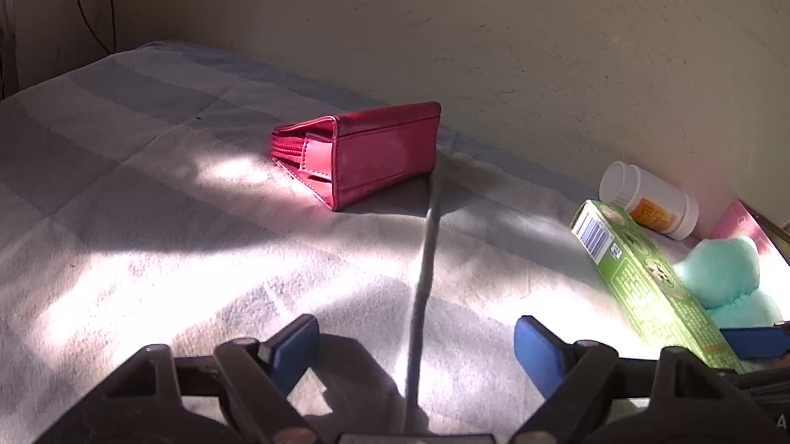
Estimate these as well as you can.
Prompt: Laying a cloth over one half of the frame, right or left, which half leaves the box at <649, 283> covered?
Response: right

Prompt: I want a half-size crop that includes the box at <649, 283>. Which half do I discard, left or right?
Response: left

